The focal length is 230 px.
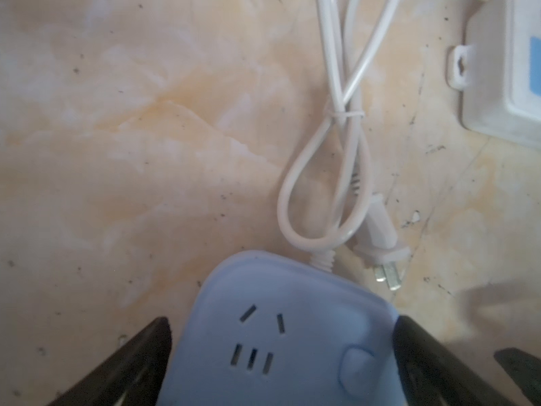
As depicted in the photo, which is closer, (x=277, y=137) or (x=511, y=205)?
(x=277, y=137)

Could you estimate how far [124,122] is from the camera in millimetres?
117

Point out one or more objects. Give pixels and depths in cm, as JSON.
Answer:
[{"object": "pale blue socket box", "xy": [286, 334], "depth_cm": 9.0}, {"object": "plug", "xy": [381, 242], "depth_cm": 10.4}]

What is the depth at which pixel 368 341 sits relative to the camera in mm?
93

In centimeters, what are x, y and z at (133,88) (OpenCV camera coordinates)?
(-7.0, -5.5, 11.9)

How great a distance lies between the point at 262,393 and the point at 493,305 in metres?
0.16

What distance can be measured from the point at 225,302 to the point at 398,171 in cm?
12.1

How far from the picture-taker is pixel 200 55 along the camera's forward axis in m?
0.13

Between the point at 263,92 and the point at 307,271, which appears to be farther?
the point at 263,92

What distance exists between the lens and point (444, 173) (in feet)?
0.47

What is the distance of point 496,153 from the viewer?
15.1 centimetres

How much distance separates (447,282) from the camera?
0.448ft

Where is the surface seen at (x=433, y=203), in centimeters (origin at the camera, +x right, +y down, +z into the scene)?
(10.4, 0.0, 14.0)

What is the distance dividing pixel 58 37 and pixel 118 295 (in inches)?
4.74

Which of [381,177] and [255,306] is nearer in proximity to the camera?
[255,306]

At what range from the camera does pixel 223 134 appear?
124 mm

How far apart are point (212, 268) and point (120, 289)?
0.04 meters

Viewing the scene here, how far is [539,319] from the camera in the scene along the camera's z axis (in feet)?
0.47
